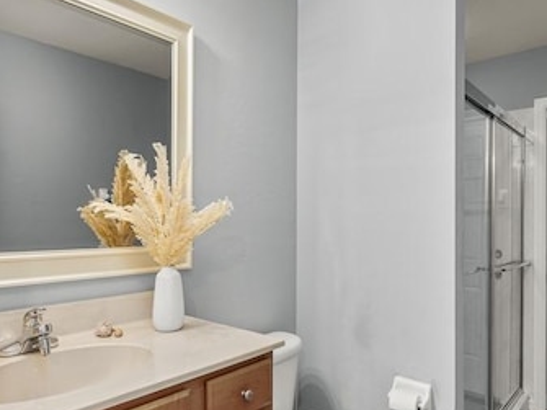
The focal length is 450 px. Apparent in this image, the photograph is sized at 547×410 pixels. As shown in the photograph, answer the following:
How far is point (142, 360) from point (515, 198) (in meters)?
2.64

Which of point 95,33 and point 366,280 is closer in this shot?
point 95,33

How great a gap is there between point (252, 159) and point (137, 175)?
2.39 ft

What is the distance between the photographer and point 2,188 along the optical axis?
1.31 meters

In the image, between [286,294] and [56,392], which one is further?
[286,294]

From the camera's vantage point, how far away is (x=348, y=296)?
2.11 metres

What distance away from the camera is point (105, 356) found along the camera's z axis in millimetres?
1292

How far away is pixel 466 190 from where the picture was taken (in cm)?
211

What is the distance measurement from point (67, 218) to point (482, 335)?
2123mm

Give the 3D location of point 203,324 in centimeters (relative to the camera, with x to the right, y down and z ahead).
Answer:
(-25, 42, 158)

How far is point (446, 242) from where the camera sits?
181 centimetres

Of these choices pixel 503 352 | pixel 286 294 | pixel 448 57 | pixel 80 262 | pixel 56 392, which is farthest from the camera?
pixel 503 352

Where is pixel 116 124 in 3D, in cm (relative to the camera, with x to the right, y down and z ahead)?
(-55, -28, 157)

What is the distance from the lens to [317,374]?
2206 millimetres

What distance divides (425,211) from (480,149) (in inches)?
28.3

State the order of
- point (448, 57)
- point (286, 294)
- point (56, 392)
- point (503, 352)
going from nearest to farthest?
point (56, 392) < point (448, 57) < point (286, 294) < point (503, 352)

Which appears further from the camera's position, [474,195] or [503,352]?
[503,352]

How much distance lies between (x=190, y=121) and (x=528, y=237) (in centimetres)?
250

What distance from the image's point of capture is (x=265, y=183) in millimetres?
2134

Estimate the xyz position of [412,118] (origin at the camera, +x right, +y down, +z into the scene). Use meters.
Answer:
(0.58, -0.36, 1.92)

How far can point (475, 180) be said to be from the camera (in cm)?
230

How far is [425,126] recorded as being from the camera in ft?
6.19

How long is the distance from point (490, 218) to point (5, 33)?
2.36 m
